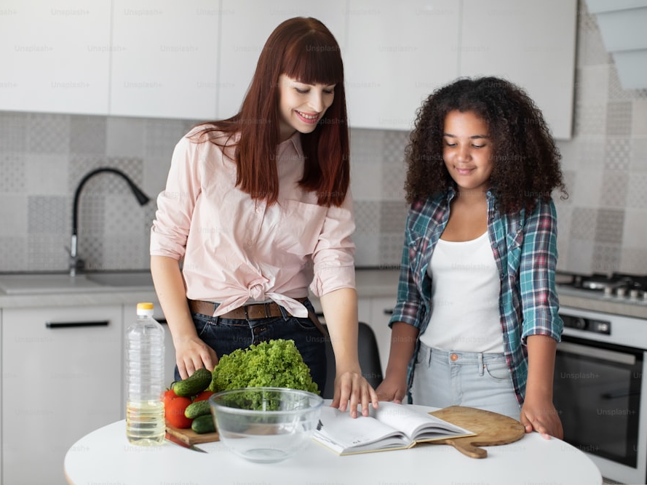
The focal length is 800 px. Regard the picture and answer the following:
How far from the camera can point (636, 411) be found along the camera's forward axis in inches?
108

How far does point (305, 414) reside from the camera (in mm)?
1263

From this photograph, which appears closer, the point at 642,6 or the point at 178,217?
the point at 178,217

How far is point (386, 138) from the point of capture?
3654mm

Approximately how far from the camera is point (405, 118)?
127 inches

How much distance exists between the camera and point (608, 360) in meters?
2.82

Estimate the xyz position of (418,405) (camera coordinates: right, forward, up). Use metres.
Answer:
(0.21, 1.75, -0.36)

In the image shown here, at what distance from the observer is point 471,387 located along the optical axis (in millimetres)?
1833

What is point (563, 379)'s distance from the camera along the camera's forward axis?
298 centimetres

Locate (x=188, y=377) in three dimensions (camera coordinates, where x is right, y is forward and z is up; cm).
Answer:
(-25, 146, -25)

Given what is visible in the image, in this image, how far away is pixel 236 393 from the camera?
1347 mm

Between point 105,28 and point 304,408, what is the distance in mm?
1925

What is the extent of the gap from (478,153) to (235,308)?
662mm

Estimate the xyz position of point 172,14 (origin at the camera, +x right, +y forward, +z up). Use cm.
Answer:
(-54, 287, 82)

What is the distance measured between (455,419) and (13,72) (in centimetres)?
197

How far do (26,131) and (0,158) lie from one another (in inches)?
5.6

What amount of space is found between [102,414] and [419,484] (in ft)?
5.61

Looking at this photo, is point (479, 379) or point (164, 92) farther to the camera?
point (164, 92)

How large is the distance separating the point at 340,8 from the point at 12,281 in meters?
1.60

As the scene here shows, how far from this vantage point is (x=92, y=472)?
124 centimetres

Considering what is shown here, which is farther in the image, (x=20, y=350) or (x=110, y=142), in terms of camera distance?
(x=110, y=142)

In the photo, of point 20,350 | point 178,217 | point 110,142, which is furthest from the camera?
point 110,142

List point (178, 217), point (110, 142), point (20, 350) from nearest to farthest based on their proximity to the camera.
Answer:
point (178, 217)
point (20, 350)
point (110, 142)
